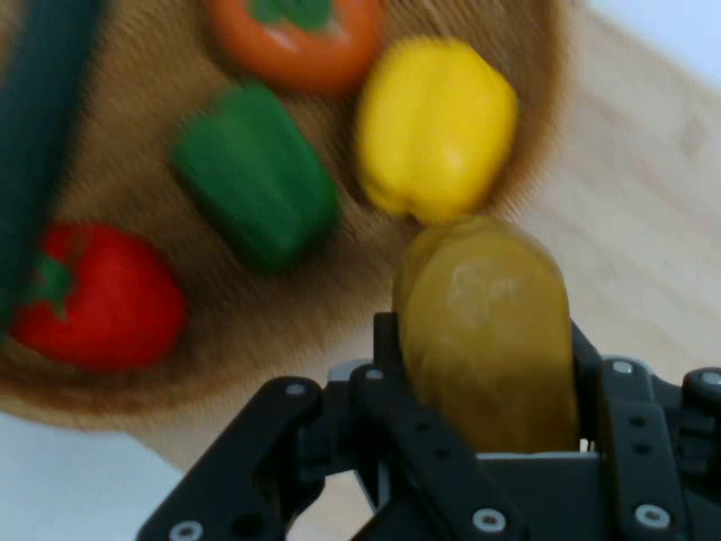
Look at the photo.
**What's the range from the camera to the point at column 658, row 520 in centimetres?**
9.5 cm

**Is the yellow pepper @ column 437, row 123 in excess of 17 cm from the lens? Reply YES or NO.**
YES

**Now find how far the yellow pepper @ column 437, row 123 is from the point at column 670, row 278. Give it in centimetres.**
16.9 cm

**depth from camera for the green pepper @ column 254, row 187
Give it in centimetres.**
33.0 cm

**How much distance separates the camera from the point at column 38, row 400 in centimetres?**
31.2 cm

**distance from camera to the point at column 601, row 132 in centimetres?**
40.7 cm

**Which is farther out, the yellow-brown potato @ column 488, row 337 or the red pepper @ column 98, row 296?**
the red pepper

